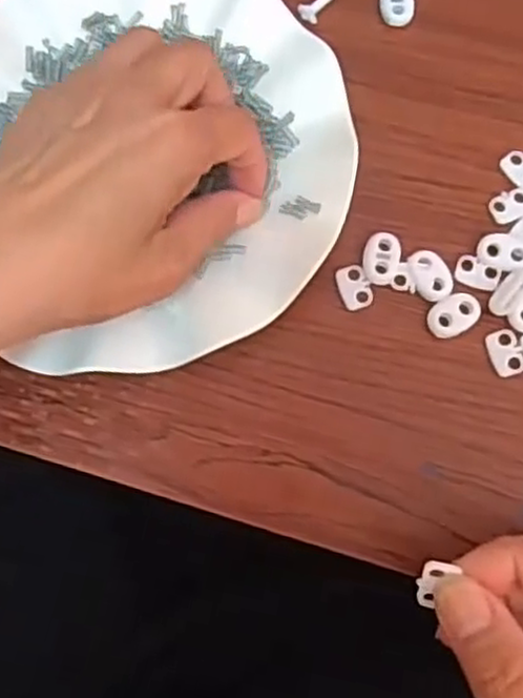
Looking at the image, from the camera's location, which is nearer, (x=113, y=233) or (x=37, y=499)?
(x=113, y=233)

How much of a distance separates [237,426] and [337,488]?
0.153 feet

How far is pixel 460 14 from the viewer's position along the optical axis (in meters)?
0.35

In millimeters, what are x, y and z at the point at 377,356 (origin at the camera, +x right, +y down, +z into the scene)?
(48, 3, 321)

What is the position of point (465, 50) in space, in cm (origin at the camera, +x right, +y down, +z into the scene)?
(9.5, -13.9, 34.5)

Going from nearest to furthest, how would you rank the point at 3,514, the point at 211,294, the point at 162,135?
the point at 162,135 < the point at 211,294 < the point at 3,514

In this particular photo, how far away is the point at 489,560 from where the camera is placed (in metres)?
0.25

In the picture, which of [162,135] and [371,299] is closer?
[162,135]

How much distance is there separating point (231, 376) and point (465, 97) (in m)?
0.17

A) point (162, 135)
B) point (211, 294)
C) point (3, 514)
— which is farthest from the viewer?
point (3, 514)

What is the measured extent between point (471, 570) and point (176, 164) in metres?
0.16

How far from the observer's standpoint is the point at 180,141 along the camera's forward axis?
25.0 cm

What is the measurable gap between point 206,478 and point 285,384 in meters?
0.05

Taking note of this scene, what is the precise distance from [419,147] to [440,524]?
161mm

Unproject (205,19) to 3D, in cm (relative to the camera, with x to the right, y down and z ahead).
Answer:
(-2.5, -14.8, 33.3)

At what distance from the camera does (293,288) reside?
0.991 feet

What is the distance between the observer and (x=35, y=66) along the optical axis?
1.086ft

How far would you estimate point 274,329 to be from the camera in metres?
0.32

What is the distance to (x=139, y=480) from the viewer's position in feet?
1.02

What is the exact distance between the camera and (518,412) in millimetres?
315

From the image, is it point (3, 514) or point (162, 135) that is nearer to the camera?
point (162, 135)

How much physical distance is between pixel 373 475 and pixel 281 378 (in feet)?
0.17

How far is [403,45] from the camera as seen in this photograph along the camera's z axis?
0.35 meters
